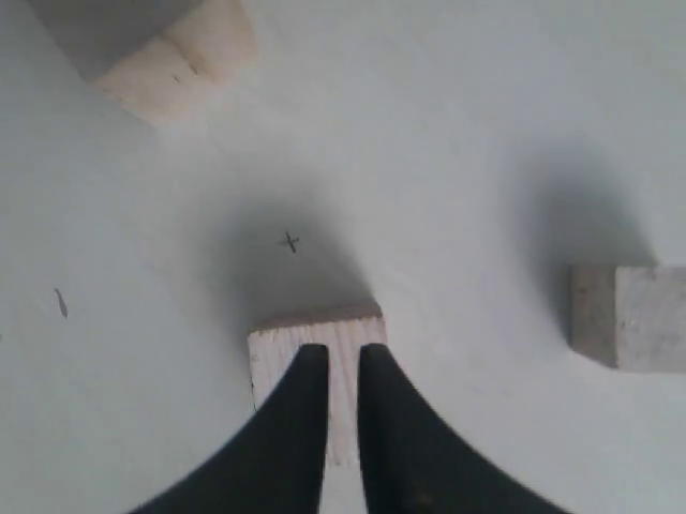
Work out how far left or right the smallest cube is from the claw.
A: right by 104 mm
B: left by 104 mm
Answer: A
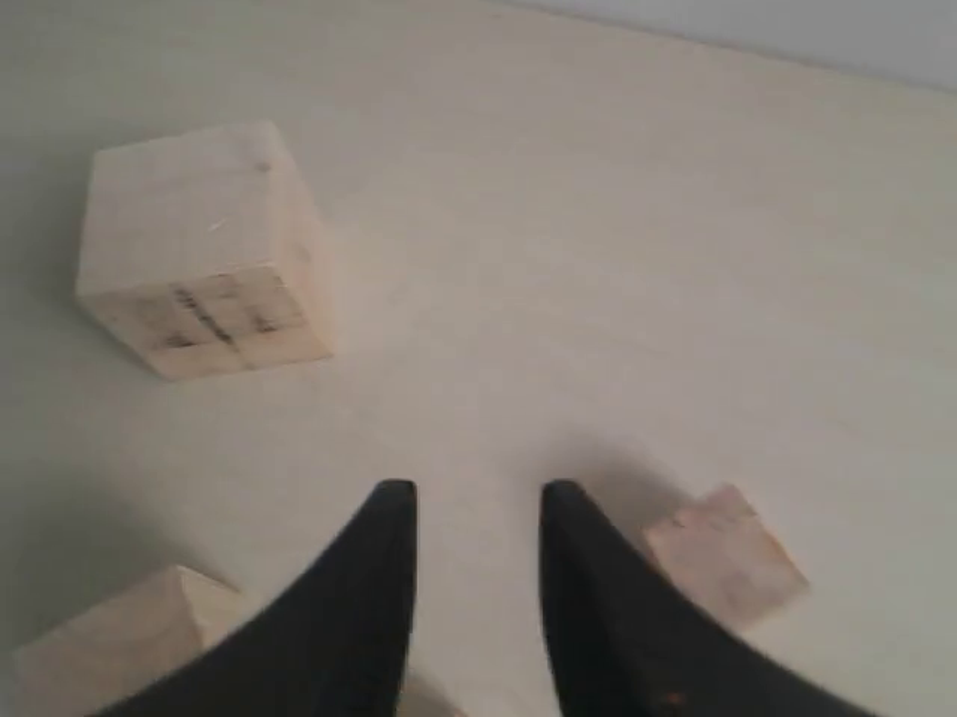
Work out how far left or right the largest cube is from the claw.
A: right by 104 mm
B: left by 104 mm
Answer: B
